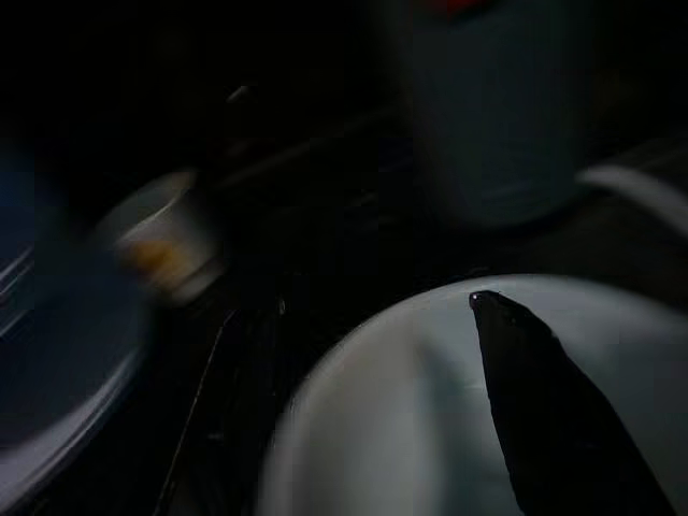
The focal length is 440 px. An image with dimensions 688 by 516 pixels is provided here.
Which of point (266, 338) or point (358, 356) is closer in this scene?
point (266, 338)

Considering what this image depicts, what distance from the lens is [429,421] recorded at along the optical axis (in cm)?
18.5

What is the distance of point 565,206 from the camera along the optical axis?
0.287 meters

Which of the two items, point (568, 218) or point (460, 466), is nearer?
point (460, 466)

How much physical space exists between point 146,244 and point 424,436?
0.256m

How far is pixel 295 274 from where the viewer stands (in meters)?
0.343

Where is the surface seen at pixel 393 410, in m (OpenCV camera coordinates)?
(0.020, 0.064, 0.182)

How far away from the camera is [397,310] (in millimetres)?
190

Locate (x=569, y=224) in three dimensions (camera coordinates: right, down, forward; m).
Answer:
(0.152, -0.022, 0.297)

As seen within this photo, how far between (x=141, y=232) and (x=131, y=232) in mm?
13

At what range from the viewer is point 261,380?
0.090 metres

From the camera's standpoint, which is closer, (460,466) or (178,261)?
(460,466)

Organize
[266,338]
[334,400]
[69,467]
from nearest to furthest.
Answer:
[266,338] → [334,400] → [69,467]

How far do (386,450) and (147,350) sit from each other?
22.8 centimetres

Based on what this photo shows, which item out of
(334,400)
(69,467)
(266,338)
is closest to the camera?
(266,338)

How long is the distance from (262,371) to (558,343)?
5.9 centimetres

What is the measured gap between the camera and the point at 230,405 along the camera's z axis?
2.68 inches

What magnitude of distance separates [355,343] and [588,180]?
0.659 ft

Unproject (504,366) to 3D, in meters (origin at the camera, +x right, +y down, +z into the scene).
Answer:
(0.032, 0.022, 0.089)

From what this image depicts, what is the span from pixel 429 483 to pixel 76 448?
0.245m

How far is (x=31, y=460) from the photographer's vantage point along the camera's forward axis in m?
0.288

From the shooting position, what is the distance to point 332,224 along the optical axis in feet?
1.228

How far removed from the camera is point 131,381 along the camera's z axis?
12.16 inches
